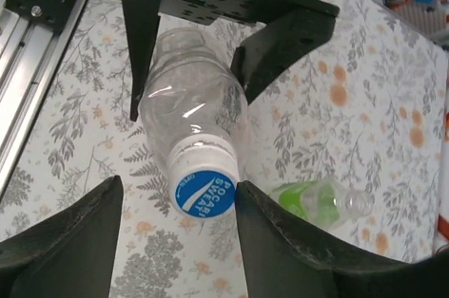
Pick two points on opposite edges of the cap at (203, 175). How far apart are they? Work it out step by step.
Real size ≈ 3.9 cm
Opposite edges: (203, 134), (203, 217)
Apparent size = 217 − 134 = 83 px
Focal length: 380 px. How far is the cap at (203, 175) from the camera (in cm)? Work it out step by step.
Distance from the camera = focal length × real size / apparent size = 380 × 3.9 / 83 = 17.9 cm
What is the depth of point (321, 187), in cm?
44.6
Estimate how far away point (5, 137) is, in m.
0.419
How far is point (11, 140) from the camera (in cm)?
42.1
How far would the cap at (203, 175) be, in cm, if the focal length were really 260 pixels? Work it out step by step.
Distance from the camera = focal length × real size / apparent size = 260 × 3.9 / 83 = 12.2 cm
